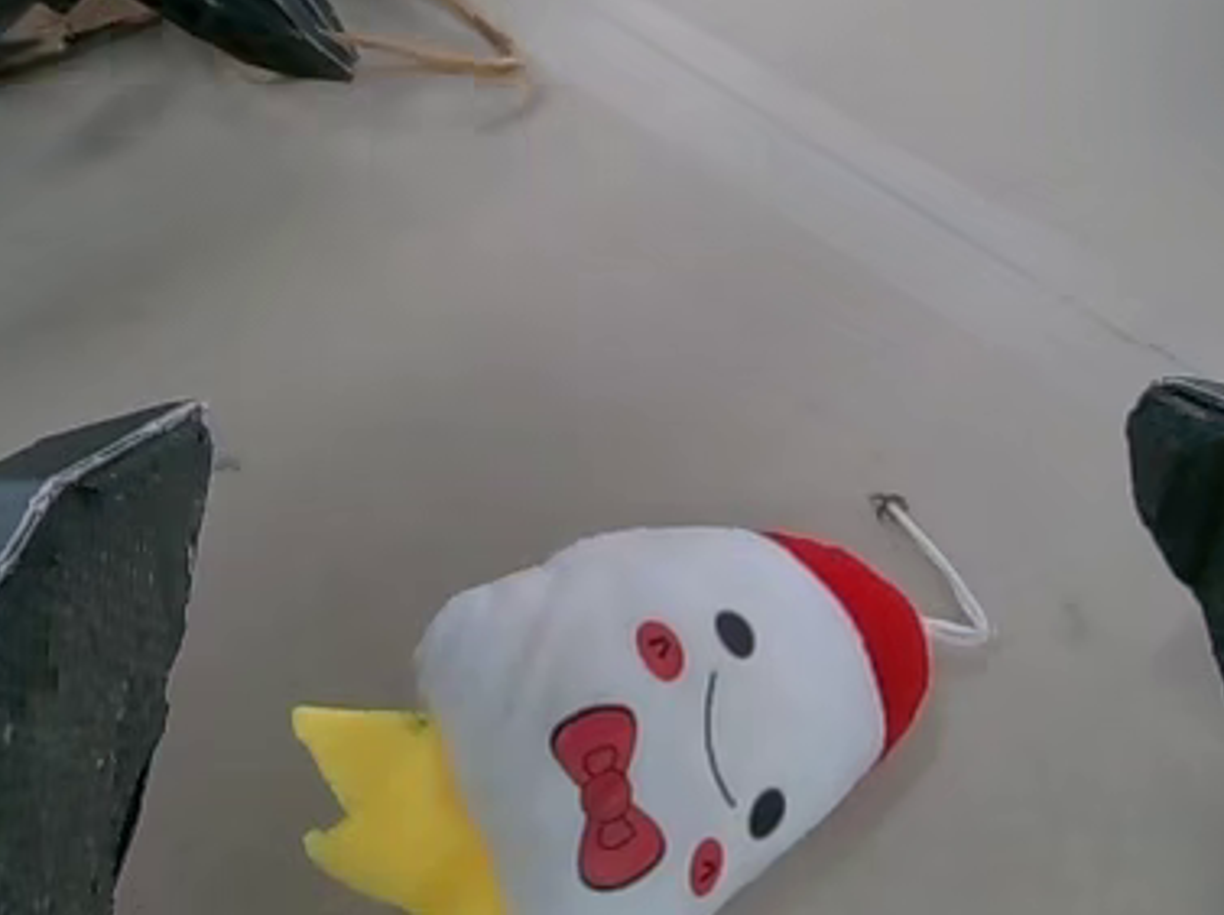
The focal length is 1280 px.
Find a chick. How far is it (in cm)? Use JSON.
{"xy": [660, 796], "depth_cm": 20.4}
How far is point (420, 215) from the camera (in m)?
0.350
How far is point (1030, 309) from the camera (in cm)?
35.8
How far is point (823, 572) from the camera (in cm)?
24.3
